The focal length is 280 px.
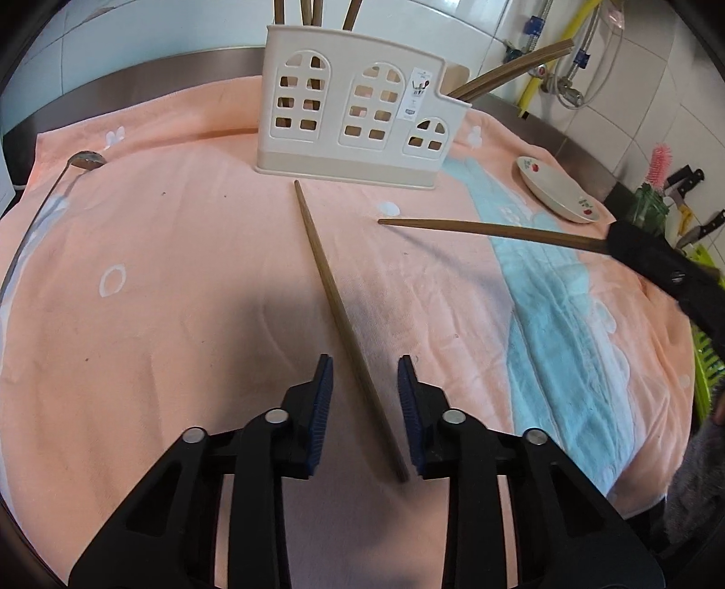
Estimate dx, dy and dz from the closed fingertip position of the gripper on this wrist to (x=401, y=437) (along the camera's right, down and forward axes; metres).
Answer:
(0.018, 0.037, -0.005)

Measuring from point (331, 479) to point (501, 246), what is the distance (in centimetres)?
24.9

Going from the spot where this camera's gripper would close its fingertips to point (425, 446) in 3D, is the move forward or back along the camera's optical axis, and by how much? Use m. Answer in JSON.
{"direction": "back", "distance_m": 0.061}

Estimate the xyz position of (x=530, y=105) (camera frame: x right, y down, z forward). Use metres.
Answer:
(0.332, -0.376, 0.390)

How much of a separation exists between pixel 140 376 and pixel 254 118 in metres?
0.302

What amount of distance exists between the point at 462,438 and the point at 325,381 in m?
0.054

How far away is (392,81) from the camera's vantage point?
17.8 cm

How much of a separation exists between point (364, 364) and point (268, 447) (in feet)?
0.283

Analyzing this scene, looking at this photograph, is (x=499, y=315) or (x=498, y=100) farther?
(x=498, y=100)

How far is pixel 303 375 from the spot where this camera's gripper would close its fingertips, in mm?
32

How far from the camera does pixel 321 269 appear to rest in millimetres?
178

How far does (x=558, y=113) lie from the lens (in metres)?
0.409

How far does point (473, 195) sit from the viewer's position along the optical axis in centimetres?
30.8

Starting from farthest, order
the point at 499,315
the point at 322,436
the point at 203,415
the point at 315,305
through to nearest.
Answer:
the point at 499,315
the point at 315,305
the point at 203,415
the point at 322,436

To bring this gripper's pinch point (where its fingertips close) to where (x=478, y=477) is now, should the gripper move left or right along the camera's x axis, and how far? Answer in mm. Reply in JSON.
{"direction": "right", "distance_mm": 28}

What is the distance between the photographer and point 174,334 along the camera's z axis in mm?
126

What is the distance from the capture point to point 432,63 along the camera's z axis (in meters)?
0.165

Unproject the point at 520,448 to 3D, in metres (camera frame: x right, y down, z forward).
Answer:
(0.045, 0.045, 0.062)

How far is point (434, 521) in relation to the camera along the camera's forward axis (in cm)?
9.9

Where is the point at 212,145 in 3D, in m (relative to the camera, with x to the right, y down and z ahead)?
(-0.172, -0.166, 0.248)

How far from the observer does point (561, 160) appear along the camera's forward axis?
0.485 metres

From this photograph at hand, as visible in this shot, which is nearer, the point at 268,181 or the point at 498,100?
the point at 268,181

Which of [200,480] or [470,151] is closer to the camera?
[200,480]

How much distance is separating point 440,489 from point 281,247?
17.5 cm

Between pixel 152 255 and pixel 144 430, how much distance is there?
4.60 inches

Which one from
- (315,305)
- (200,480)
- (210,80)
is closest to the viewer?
(200,480)

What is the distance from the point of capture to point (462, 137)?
39.4 centimetres
